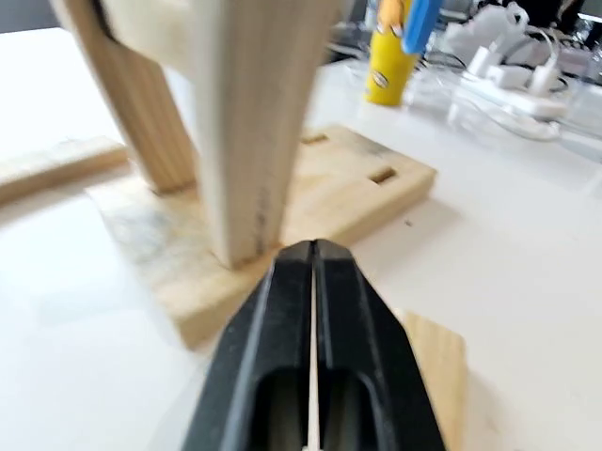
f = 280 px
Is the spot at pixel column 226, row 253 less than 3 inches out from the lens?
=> No
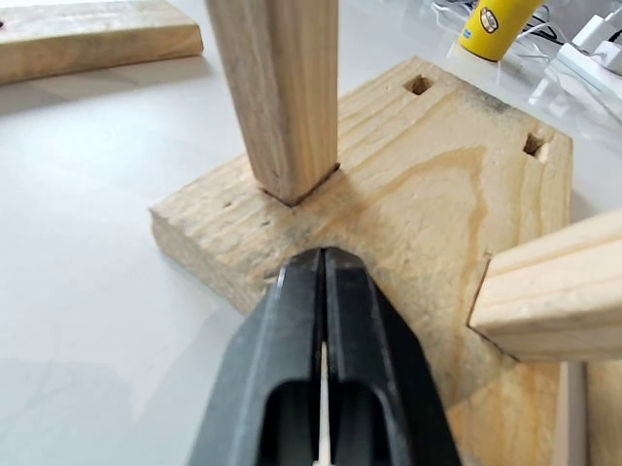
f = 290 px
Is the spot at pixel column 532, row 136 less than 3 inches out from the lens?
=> No
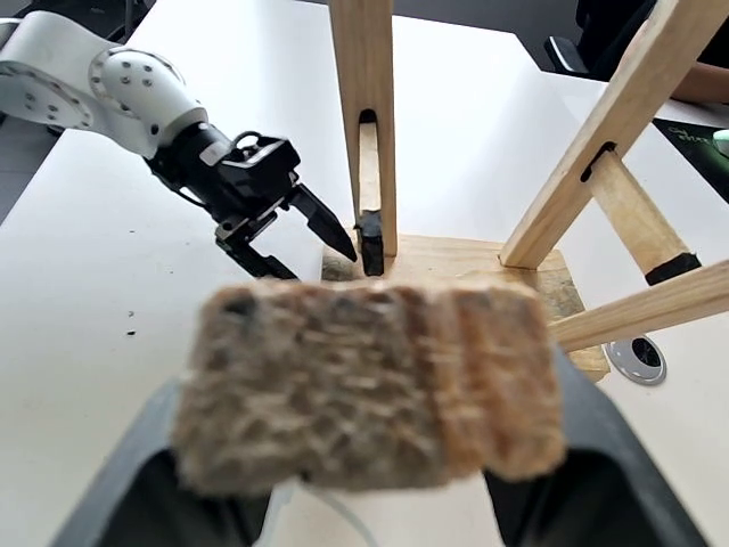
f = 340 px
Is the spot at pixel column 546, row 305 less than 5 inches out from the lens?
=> No
